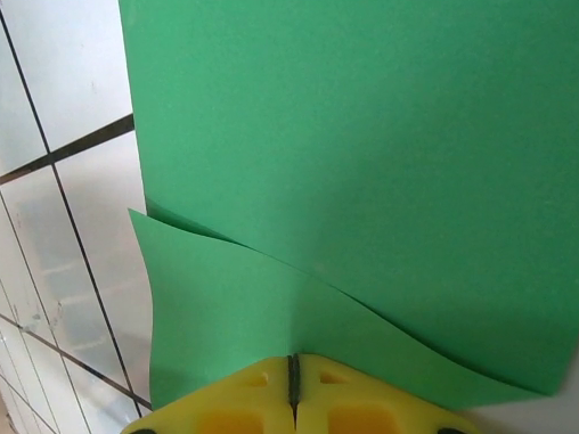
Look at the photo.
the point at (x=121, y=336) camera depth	17.2 centimetres
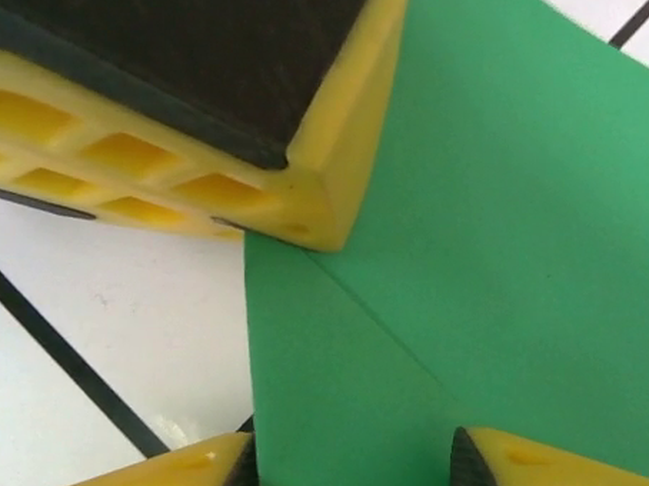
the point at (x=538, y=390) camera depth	11.4 centimetres
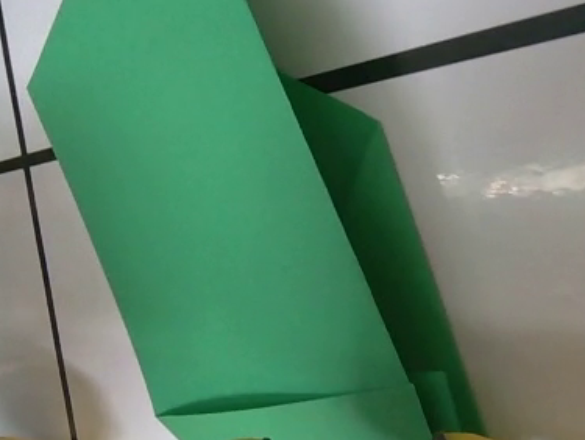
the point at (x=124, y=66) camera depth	13.8 centimetres
